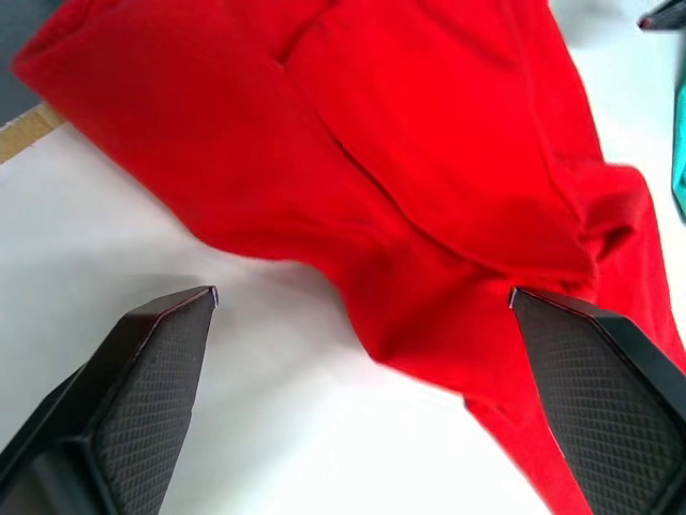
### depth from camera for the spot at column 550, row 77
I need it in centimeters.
18.8 cm

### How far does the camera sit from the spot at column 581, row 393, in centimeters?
7.3 cm

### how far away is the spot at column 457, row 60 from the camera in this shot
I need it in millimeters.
148 mm

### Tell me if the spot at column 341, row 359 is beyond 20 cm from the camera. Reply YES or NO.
NO

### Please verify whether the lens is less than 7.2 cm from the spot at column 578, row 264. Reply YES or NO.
NO

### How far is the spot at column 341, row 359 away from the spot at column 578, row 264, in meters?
0.098 m

